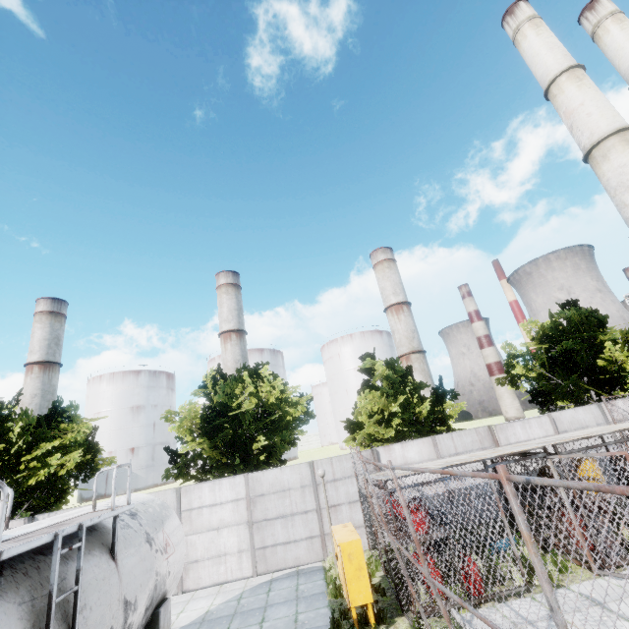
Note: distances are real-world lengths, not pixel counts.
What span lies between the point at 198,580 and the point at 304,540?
4373mm

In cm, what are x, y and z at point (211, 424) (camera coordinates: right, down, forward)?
(-571, 610, 1750)

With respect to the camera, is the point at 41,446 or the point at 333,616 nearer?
the point at 333,616

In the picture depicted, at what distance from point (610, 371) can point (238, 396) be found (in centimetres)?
2063

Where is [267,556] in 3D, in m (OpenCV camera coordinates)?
(-1.89, 9.83, 12.77)

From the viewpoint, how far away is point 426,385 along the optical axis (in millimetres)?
17797

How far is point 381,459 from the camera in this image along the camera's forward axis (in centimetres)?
1430

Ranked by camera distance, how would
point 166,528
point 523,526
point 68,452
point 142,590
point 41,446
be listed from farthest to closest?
point 68,452 → point 41,446 → point 166,528 → point 142,590 → point 523,526

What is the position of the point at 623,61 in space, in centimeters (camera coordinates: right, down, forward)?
(2323, -1902, 2364)

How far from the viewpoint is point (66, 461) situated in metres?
16.3

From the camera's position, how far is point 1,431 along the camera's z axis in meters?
13.5

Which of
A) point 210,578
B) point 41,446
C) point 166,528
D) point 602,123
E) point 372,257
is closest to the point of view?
point 166,528

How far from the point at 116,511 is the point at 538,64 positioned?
3421cm

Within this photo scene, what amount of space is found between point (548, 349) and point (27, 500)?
3008cm

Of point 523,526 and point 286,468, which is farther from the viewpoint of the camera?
point 286,468

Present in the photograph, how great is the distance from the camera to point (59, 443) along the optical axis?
1622cm

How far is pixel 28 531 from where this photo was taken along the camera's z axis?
17.4 ft

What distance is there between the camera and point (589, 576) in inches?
327

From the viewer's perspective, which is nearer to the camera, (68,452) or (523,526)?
(523,526)

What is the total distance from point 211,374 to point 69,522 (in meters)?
14.5

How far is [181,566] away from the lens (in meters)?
8.40

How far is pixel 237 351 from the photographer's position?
206 feet

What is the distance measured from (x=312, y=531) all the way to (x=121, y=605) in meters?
9.07
